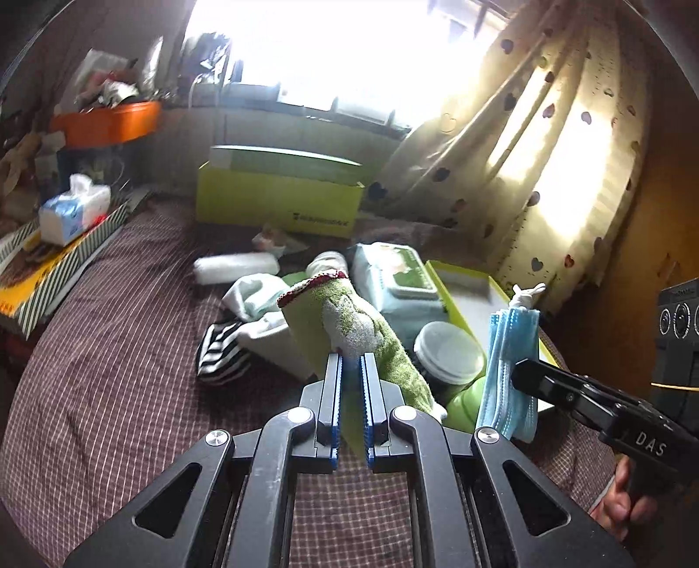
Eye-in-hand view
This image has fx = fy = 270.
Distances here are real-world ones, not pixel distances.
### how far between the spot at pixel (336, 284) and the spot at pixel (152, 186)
23.0 in

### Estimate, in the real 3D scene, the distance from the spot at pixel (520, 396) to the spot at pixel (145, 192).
25.9 in

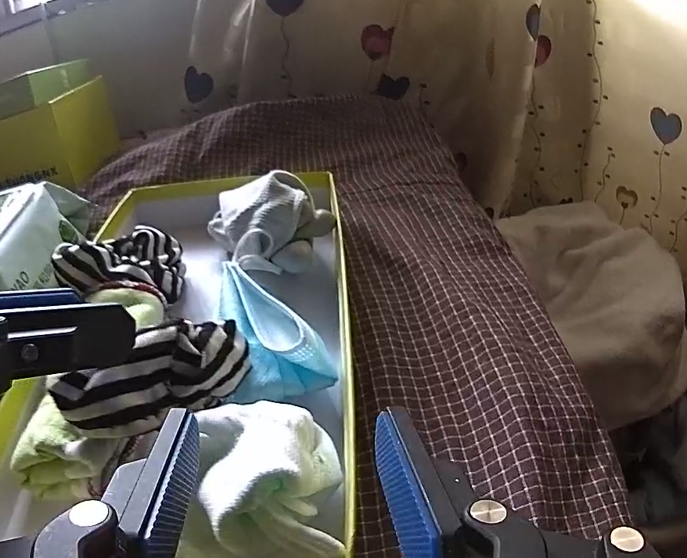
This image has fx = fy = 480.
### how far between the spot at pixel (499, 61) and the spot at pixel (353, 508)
20.9 in

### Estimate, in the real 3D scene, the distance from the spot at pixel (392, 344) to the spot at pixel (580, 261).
14.6 in

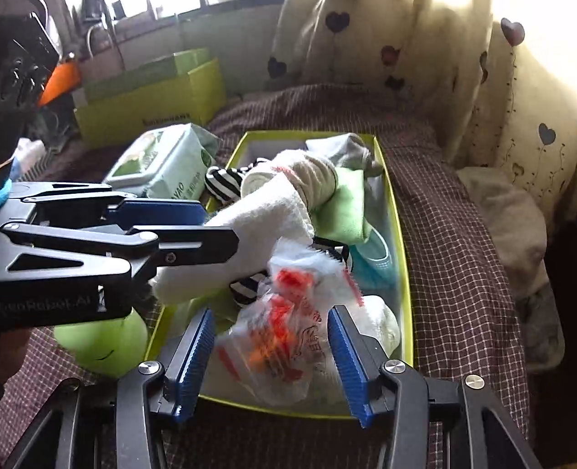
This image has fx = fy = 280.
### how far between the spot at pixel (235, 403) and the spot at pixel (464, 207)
11.0 in

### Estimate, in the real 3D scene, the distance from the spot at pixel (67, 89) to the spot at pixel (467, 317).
37.3 in

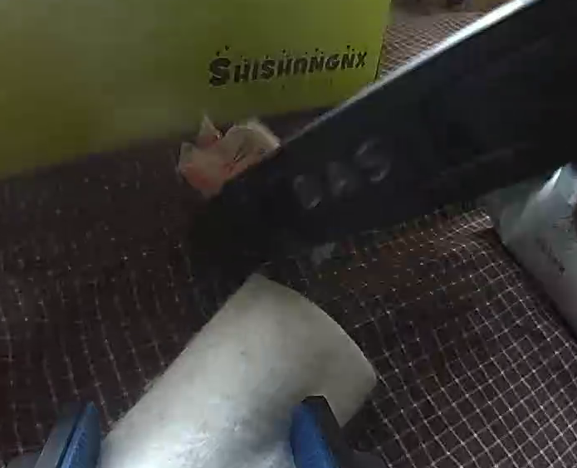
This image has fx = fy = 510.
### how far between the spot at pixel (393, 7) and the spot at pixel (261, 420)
20.2 in

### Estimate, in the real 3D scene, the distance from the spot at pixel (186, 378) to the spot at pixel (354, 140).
2.7 in

